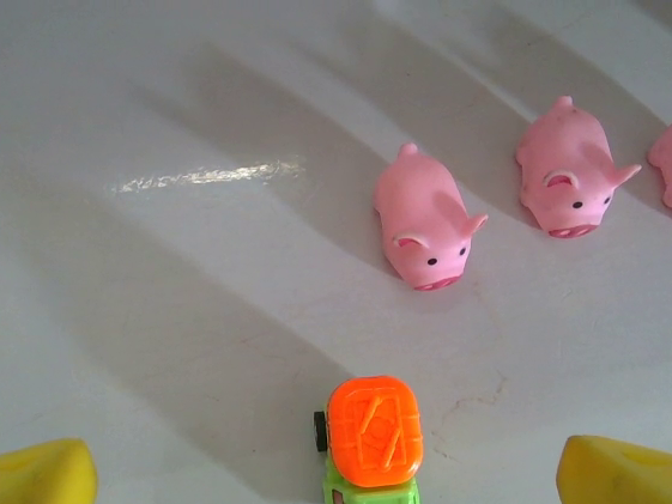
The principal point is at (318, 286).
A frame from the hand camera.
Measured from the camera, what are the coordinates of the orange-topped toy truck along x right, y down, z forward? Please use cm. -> (1.4, 3.9, 12.5)
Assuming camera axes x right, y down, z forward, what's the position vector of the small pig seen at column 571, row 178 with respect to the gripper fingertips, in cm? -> (8.4, -7.1, 6.3)
